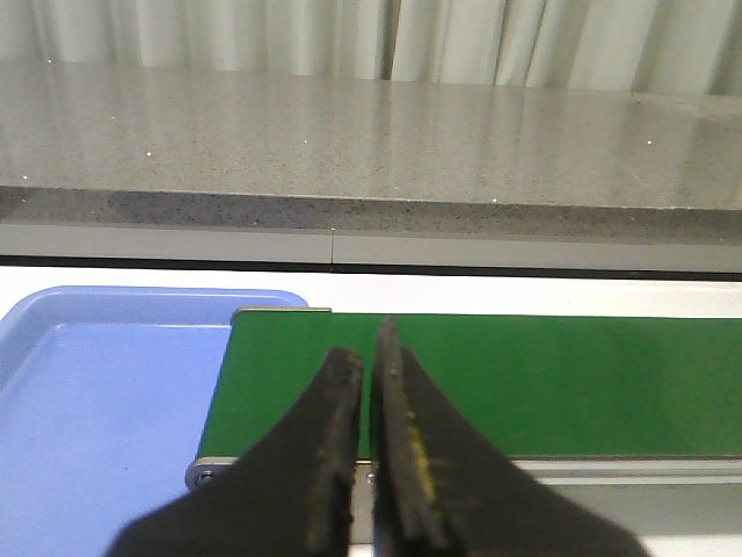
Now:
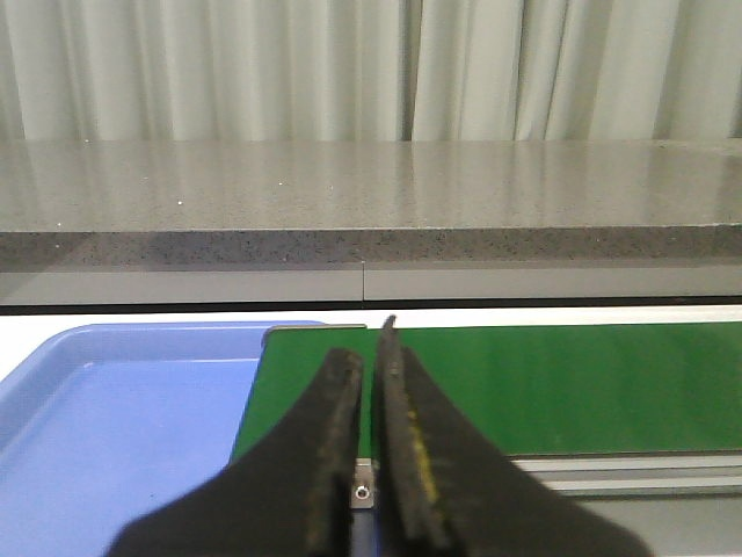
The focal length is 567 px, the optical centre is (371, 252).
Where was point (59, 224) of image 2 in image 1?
[25, 177]
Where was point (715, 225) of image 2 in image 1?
[673, 208]
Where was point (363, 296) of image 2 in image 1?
[331, 259]
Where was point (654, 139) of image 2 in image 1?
[632, 92]
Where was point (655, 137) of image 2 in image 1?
[634, 89]
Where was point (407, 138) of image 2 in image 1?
[386, 76]
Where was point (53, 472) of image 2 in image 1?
[31, 442]
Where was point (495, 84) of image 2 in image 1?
[479, 25]
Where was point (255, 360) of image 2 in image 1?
[224, 327]
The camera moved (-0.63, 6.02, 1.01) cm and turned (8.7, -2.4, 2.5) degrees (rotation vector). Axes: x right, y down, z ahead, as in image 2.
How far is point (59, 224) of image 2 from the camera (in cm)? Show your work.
In image 1: (25, 177)
Lens distortion: small
Without the rotation = (25, 177) rotated by (-8.7, 2.4, -2.5) degrees = (58, 278)
Shift in y = 278 - 224 = 54 px
Pixels from centre = 278 - 252 = 26 px
Depth = (focal length · move down - pixels from centre · move ahead) / shift = (567 · 6.02 - 26 · 1.01) / 54 = (3413.34 - 26.26) / 54 = 3387.08 / 54 = 62.7 cm
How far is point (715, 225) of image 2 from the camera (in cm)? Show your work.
In image 1: (673, 208)
Lens distortion: small
Without the rotation = (673, 208) rotated by (-8.7, 2.4, -2.5) degrees = (703, 280)
Shift in y = 280 - 225 = 55 px
Pixels from centre = 280 - 252 = 28 px
Depth = (focal length · move down - pixels from centre · move ahead) / shift = (567 · 6.02 - 28 · 1.01) / 55 = (3413.34 - 28.28) / 55 = 3385.06 / 55 = 61.5 cm
